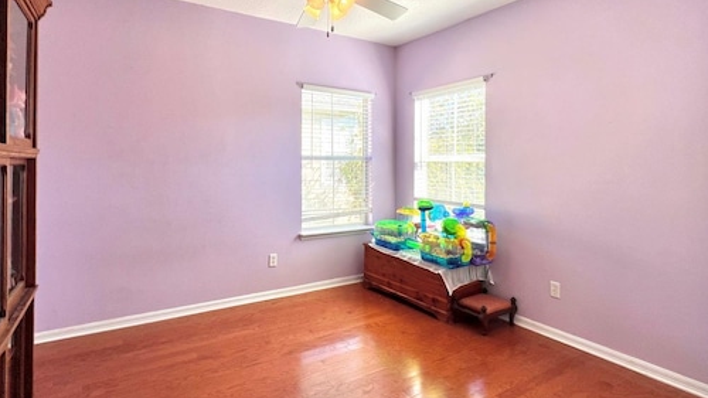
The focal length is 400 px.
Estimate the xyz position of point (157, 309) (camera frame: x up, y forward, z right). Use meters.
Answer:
(-0.91, 3.20, -1.61)

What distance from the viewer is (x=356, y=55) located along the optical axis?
14.0 ft

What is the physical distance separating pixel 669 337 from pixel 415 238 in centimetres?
205

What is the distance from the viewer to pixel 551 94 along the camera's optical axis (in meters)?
3.06

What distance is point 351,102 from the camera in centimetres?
428

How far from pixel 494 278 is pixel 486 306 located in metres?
0.45

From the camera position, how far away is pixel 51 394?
6.80 feet

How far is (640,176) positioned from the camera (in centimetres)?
259

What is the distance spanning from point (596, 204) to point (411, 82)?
2227 millimetres

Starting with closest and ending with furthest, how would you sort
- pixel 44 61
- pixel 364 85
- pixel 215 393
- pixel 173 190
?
1. pixel 215 393
2. pixel 44 61
3. pixel 173 190
4. pixel 364 85

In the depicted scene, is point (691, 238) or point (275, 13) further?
point (275, 13)

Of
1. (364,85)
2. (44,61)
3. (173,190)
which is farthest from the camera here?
(364,85)

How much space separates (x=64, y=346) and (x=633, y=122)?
402 centimetres

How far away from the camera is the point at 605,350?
274 centimetres

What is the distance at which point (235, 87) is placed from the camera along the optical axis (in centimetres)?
353

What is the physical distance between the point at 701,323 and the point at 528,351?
93cm

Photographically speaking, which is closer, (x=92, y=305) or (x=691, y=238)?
(x=691, y=238)

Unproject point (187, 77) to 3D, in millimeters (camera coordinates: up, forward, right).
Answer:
(992, 3292, -1367)

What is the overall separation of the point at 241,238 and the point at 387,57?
2.50m

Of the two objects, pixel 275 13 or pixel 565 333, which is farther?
pixel 275 13

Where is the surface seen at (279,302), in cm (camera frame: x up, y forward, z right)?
(-96, 368, -70)

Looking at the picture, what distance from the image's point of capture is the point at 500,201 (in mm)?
3448

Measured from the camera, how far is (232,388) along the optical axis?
2.20 meters
